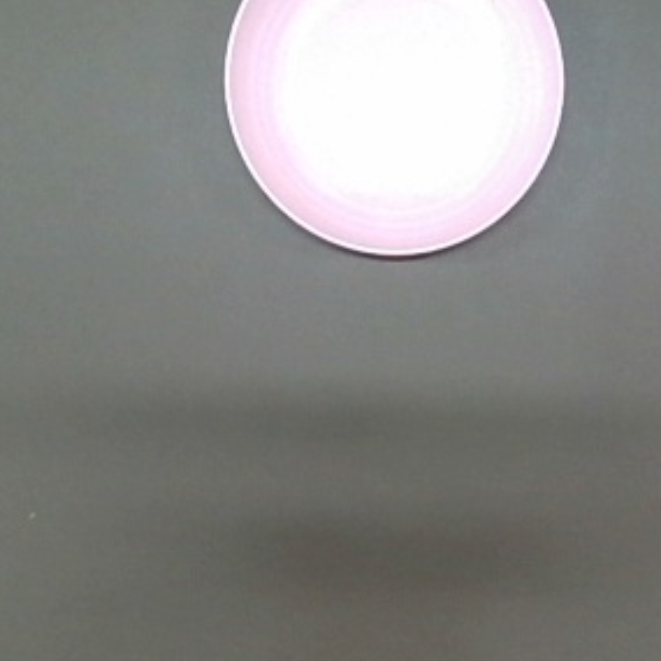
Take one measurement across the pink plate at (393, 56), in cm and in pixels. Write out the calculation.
Real size ≈ 19.7 cm
Opposite edges: (226, 82), (562, 82)
Size in pixels = 562 - 226 = 336 px
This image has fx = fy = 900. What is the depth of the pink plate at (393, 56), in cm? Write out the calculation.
Depth = focal length · real size / size in pixels = 900 · 19.7 / 336 = 52.8 cm
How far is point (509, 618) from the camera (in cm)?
59.5
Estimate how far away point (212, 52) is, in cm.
54.0
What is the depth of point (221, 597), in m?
0.589
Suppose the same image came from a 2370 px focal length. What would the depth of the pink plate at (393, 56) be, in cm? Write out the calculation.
Depth = focal length · real size / size in pixels = 2370 · 19.7 / 336 = 139.0 cm
